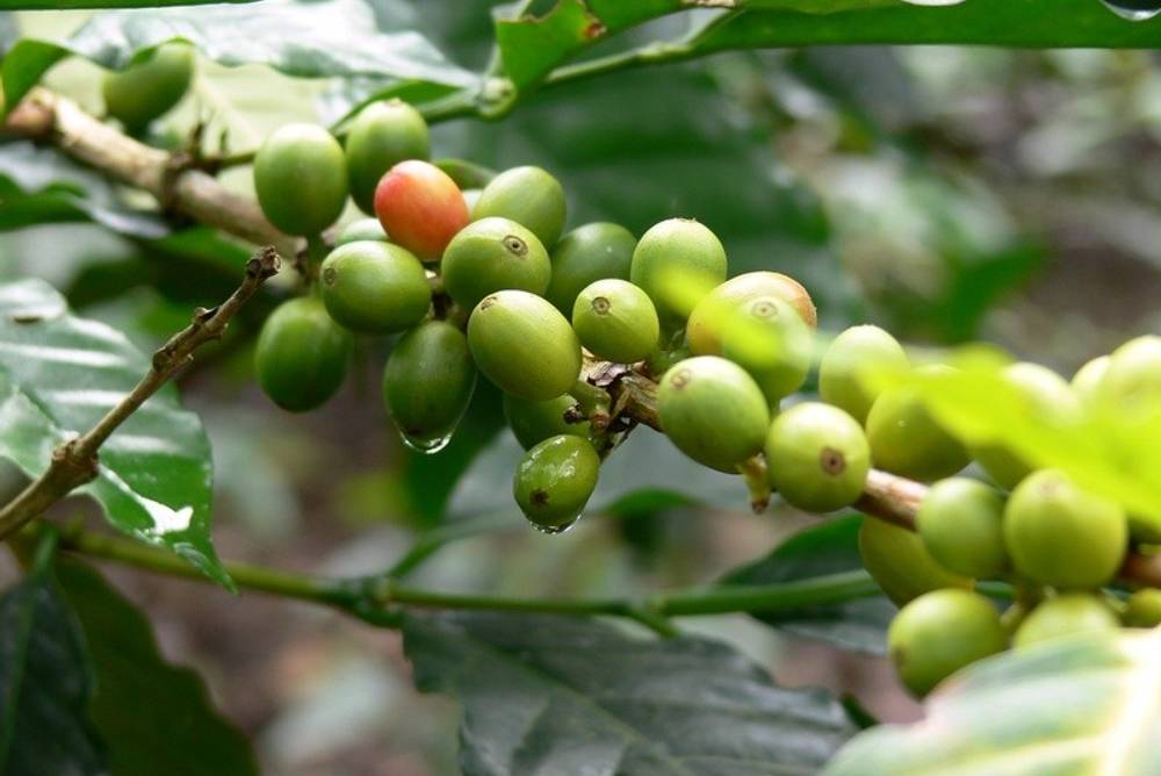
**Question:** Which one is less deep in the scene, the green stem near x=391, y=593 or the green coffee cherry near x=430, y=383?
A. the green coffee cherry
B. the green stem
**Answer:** A.

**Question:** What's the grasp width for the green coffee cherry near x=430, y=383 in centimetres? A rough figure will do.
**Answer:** 1 centimeter

